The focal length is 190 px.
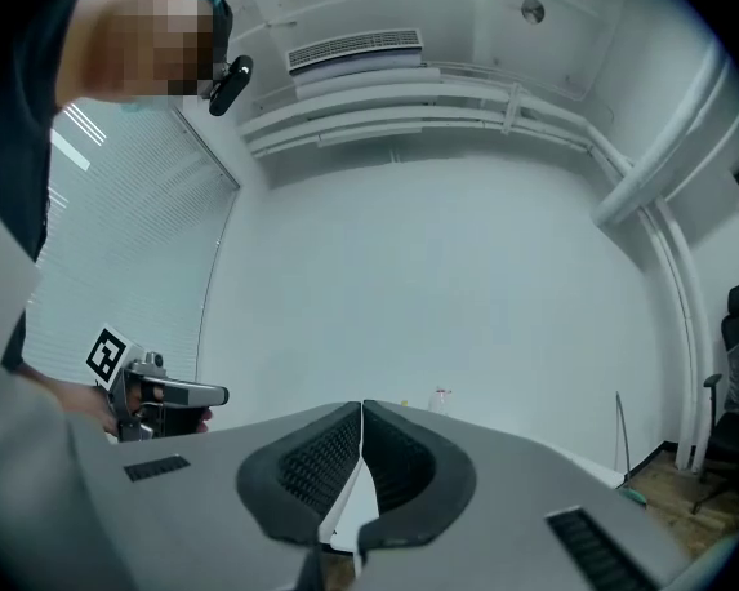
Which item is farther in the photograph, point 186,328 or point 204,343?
point 204,343

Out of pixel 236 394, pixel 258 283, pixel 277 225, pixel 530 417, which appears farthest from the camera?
pixel 277 225

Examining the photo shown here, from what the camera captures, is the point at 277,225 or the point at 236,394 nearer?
the point at 236,394

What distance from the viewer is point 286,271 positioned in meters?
1.199

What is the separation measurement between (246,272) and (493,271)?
1.604 m

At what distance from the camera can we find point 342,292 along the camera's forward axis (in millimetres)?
1104

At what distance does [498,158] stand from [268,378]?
95.00 inches

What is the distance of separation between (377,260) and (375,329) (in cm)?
41.6

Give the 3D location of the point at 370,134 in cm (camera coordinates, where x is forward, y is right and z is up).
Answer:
(134.1, 1.4, 130.7)

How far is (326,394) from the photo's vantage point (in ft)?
3.014

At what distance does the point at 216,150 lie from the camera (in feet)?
2.935

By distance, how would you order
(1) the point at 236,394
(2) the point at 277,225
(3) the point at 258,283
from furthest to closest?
(2) the point at 277,225 > (3) the point at 258,283 > (1) the point at 236,394

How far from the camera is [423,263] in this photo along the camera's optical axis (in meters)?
1.103

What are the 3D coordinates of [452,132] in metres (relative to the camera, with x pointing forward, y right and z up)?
(1.518, 0.804, 1.599)

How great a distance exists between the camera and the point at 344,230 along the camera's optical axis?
1254 mm

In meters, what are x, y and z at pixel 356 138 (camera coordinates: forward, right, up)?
(1.362, -0.101, 1.286)

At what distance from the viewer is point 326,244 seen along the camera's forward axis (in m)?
1.232

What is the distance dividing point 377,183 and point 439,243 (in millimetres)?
682

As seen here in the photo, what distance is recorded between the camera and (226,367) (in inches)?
38.17

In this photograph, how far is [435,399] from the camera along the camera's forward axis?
0.855 m

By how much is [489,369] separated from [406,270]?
0.696m

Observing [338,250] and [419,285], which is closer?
[419,285]

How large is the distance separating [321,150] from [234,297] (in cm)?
157.9
